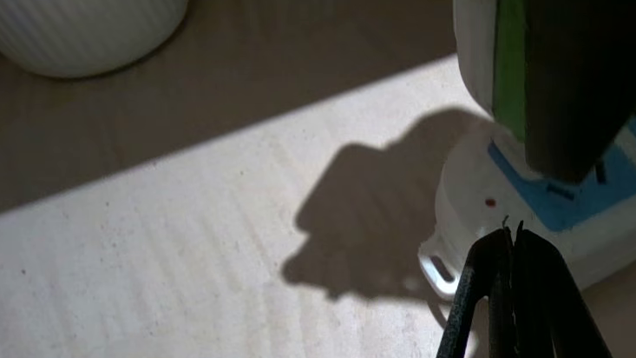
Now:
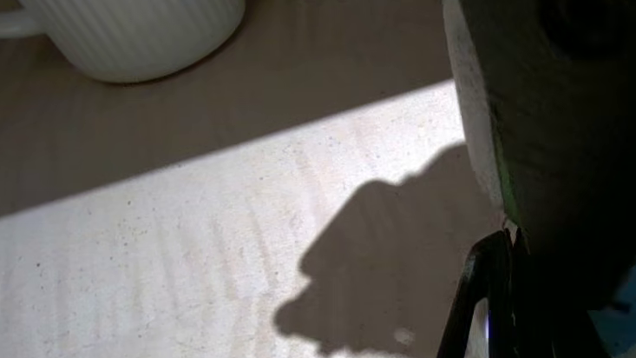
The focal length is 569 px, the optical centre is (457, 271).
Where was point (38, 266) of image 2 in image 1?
[24, 273]
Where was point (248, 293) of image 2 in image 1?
[252, 284]
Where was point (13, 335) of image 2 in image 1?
[15, 343]
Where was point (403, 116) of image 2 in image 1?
[371, 107]
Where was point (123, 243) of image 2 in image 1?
[111, 245]
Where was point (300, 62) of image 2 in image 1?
[257, 52]
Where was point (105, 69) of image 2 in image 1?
[54, 66]
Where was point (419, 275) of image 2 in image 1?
[411, 257]
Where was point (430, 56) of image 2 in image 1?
[386, 45]
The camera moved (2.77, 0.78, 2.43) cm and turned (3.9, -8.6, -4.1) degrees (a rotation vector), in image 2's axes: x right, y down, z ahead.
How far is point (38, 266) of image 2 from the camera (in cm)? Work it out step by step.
In image 1: (24, 273)
Lens distortion: small
With the camera's turn undone = (24, 273) rotated by (-3.9, 8.6, 4.1) degrees = (145, 285)
Shift in x = 145 - 38 = 107 px
Pixels from centre = 145 - 457 = -312 px
Depth = (focal length · move right - pixels from centre · move ahead) / shift = (569 · 2.77 - (-312) · 2.43) / 107 = (1576.13 - (-758.16)) / 107 = 2334.29 / 107 = 21.8 cm
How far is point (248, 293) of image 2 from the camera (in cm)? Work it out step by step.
In image 1: (252, 284)
Lens distortion: small
With the camera's turn undone = (252, 284) rotated by (-3.9, 8.6, 4.1) degrees = (342, 310)
Shift in x = 342 - 248 = 94 px
Pixels from centre = 342 - 457 = -115 px
Depth = (focal length · move right - pixels from centre · move ahead) / shift = (569 · 2.77 - (-115) · 2.43) / 94 = (1576.13 - (-279.45)) / 94 = 1855.58 / 94 = 19.7 cm
